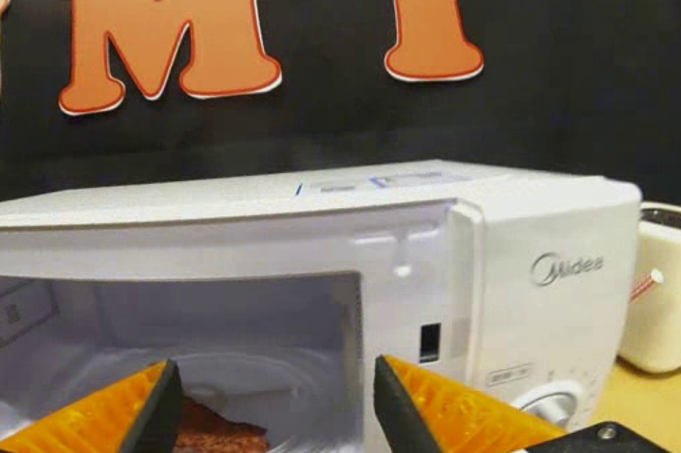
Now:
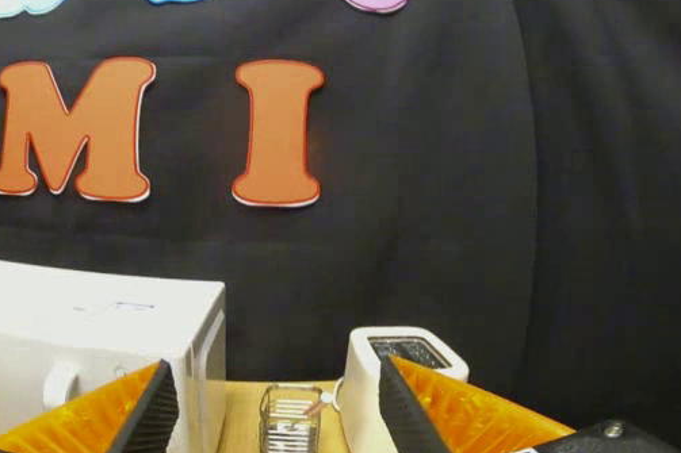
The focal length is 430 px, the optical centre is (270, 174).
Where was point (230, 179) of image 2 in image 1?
[380, 52]
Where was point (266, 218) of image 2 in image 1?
[427, 96]
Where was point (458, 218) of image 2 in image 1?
[620, 95]
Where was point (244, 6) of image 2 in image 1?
out of view
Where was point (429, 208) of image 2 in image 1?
[594, 85]
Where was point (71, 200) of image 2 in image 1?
[174, 105]
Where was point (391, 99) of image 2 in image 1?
out of view
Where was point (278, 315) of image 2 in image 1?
hidden
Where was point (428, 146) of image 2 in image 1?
[577, 19]
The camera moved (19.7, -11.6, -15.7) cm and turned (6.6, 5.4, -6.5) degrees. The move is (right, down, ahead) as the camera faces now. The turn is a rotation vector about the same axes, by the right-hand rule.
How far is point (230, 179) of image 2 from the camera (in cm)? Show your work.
In image 1: (380, 52)
Lens distortion: too large to triangulate
Depth by eye ≈ 76.3 cm
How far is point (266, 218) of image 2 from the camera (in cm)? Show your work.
In image 1: (427, 96)
Lens distortion: too large to triangulate
Depth by eye ≈ 75.9 cm
